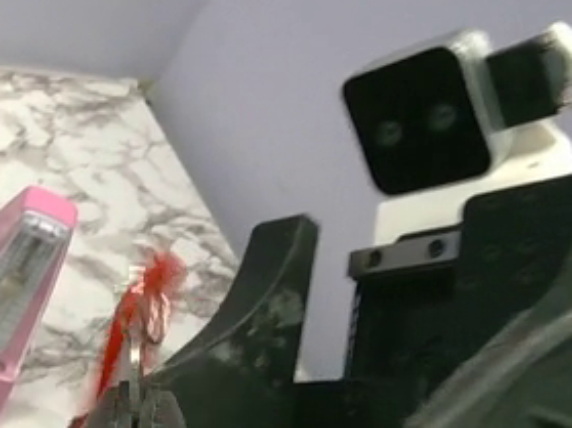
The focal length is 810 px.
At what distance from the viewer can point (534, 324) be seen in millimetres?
147

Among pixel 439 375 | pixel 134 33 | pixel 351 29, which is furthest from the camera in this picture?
pixel 134 33

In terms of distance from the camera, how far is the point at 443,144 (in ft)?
0.837

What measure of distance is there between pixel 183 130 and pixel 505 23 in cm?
43.3

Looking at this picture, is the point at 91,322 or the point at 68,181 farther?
the point at 68,181

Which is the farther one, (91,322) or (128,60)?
(128,60)

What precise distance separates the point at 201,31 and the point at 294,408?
2.884 feet

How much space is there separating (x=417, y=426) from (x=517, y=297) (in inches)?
3.74

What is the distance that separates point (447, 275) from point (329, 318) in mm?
704

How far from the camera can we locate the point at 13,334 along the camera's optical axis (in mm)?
558

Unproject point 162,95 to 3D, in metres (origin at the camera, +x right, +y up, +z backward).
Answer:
(-0.168, 0.160, -1.099)

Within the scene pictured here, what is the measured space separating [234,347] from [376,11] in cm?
73.9

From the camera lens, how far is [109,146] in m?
0.945

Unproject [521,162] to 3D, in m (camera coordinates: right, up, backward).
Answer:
(0.068, 0.014, -0.250)

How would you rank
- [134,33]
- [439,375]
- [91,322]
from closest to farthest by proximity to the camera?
1. [439,375]
2. [91,322]
3. [134,33]

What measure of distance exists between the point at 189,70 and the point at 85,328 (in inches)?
17.62

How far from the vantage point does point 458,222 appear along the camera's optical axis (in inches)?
9.77

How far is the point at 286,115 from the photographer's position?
97.1 cm

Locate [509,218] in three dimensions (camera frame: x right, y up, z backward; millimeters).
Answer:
(57, -2, -217)

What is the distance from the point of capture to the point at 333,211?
36.66 inches

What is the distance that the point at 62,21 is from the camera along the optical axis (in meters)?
0.927

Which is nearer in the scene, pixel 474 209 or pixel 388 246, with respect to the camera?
pixel 474 209

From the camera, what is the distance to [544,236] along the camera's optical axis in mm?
209
